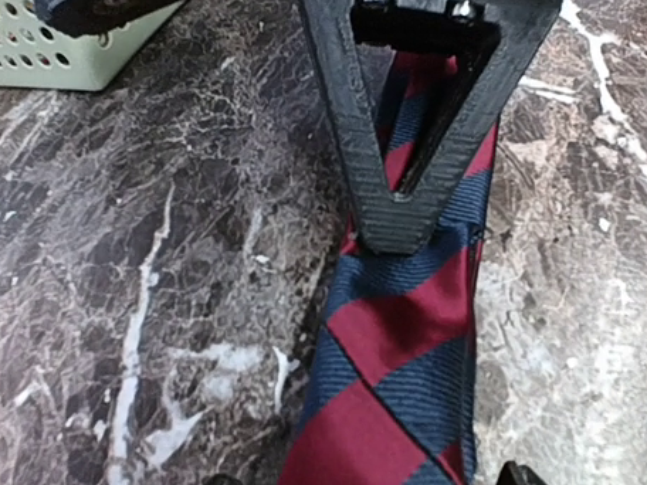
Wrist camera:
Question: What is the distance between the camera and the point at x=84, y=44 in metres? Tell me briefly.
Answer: About 0.182 m from the camera.

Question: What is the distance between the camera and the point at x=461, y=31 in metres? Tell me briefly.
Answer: About 0.109 m from the camera.

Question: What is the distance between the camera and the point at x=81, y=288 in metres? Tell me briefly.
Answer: About 0.149 m from the camera.

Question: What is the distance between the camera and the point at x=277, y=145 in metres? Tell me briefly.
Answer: About 0.170 m from the camera.

